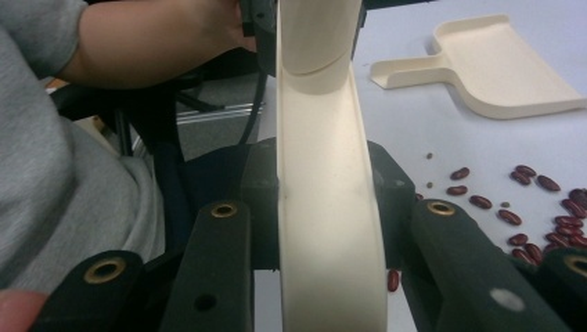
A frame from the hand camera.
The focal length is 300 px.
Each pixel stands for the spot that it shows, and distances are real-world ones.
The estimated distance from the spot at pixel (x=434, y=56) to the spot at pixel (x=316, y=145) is 317 millimetres.
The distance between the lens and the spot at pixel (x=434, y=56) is 337 millimetres.
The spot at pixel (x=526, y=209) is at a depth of 227 millimetres.
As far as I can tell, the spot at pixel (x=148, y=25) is 304 millimetres from the camera.
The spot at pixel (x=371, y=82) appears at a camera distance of 358 millimetres.
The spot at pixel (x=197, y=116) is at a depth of 1458 millimetres.
